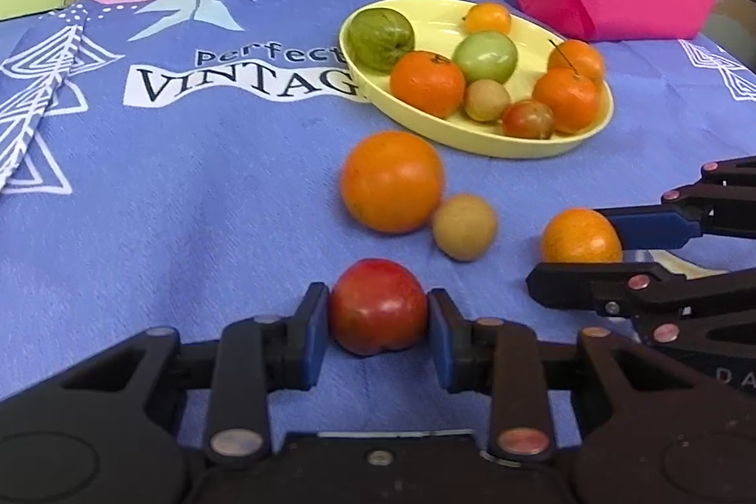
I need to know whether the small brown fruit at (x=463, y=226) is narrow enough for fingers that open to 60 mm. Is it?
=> yes
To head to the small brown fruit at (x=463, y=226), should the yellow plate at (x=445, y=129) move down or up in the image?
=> down
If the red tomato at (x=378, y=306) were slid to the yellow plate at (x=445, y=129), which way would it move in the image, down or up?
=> up
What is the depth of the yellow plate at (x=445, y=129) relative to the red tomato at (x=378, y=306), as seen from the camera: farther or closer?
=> farther
